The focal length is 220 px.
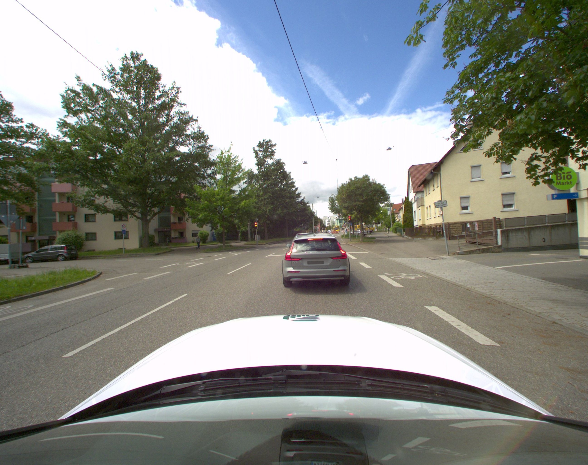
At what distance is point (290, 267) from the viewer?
220 inches

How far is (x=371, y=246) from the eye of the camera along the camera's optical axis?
1901 centimetres

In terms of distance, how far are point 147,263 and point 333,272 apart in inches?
563

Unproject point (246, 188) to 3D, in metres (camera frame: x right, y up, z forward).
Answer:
(-6.08, 4.92, 25.73)

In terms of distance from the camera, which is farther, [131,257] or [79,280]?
[131,257]

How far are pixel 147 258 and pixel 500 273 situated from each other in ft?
75.3

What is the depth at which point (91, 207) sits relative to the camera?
92.0 ft

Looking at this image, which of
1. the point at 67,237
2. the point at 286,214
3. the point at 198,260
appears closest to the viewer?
the point at 198,260

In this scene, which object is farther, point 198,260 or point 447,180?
point 447,180

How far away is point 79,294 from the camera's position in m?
6.87

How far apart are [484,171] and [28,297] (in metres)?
30.7

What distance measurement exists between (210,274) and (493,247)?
14.7 m

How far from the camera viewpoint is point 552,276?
21.2 ft

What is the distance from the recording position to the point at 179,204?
99.8 ft

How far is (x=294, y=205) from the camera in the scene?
161 feet

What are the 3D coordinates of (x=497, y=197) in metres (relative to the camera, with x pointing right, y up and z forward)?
(18.83, 3.15, 20.82)

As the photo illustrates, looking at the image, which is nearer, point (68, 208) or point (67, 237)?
point (67, 237)

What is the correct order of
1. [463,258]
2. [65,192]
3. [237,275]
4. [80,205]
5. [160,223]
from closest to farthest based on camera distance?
[237,275] → [463,258] → [80,205] → [65,192] → [160,223]

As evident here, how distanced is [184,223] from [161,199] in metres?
14.3

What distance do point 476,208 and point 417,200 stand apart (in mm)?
14036

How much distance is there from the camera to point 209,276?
877cm

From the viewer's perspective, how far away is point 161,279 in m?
8.77

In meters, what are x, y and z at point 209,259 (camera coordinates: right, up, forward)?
(-6.19, -1.96, 15.29)
